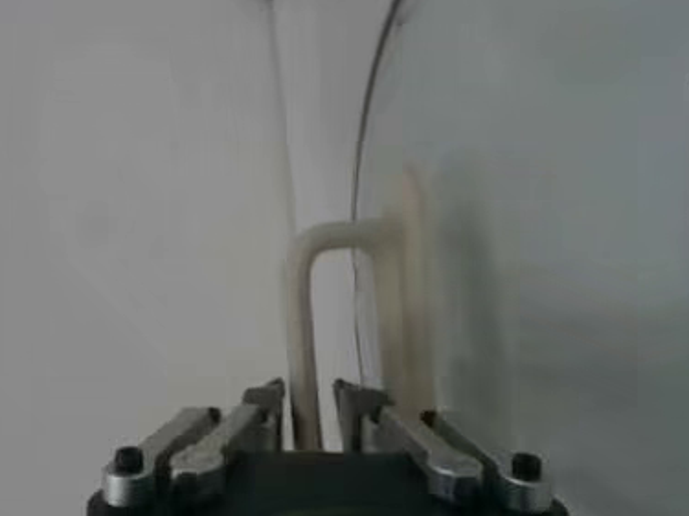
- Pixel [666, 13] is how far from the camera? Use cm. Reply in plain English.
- Measured from the camera, pixel [666, 13] is 15.8 centimetres away.
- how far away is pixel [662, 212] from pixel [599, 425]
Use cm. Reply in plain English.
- Measured in 3D, the distance from pixel [599, 425] to pixel [662, 212] is 7.1 centimetres.
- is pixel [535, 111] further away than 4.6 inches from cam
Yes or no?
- Yes.
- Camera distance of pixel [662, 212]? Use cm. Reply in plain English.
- Looking through the camera, pixel [662, 212] is about 16.6 centimetres away.
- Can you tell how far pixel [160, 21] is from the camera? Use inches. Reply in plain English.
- The camera sees pixel [160, 21] at a depth of 20.9 inches.
